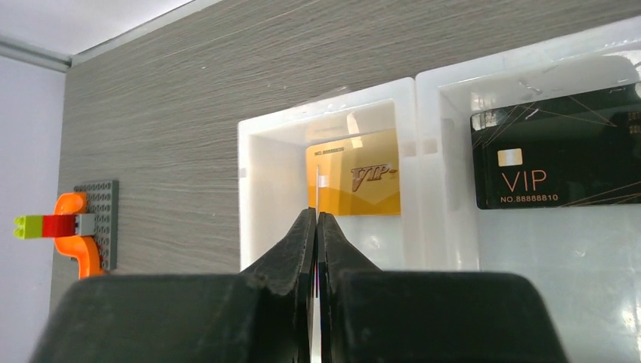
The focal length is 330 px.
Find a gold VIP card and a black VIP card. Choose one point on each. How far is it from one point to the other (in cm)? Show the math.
Gold VIP card: pixel (352, 164), depth ≈ 22.2 cm
Black VIP card: pixel (557, 145), depth ≈ 15.9 cm
Gap in the image plane ≈ 9.5 cm
Depth gap = 22.2 - 15.9 = 6.3 cm
Distance = √(gap in the image plane² + depth gap²) = √(9.5² + 6.3²) = 11.4 cm
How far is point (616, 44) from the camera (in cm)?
11.4
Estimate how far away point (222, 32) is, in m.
0.356
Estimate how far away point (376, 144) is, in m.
0.214
